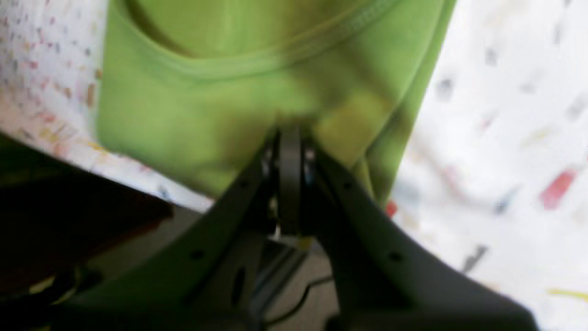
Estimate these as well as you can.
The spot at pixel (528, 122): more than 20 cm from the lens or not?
Nope
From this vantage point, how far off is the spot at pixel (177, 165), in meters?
0.172 m
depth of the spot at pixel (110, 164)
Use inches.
7.9 in
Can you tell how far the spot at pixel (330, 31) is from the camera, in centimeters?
12.2 cm
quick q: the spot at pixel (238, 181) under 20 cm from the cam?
Yep
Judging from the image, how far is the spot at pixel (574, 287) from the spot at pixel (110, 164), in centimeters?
28.2 cm
